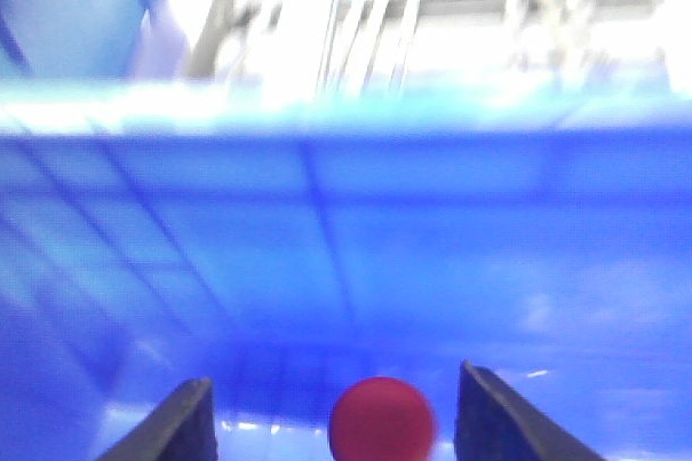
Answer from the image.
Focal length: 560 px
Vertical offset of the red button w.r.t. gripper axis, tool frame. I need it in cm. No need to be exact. down: 5
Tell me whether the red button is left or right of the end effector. right
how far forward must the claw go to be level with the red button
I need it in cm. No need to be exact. 7
